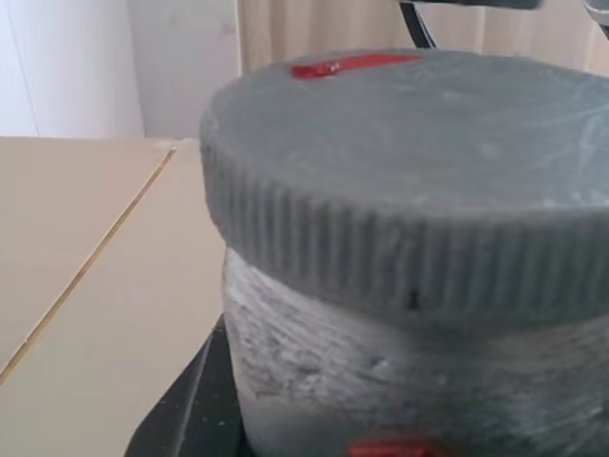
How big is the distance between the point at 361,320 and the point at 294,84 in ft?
0.09

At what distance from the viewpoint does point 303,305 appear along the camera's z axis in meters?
0.05

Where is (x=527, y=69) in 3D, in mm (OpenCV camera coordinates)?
(27, -19, 70)

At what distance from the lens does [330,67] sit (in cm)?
7.0

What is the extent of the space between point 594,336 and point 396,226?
0.02 metres

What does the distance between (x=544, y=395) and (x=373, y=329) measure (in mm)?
17

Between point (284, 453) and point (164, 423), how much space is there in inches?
0.58

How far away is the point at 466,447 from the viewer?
0.05 meters

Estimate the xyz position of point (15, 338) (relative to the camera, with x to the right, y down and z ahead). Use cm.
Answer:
(-17.2, 6.6, 35.5)

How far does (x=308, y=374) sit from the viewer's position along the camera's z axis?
5.5 centimetres

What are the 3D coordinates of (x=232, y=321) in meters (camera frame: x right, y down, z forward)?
(-0.007, 0.010, 0.061)

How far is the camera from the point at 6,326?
366 millimetres

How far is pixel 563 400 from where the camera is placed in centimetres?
5.3

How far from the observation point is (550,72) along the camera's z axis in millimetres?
69

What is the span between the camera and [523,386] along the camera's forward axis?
0.05m

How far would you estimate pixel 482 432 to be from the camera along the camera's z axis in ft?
0.17
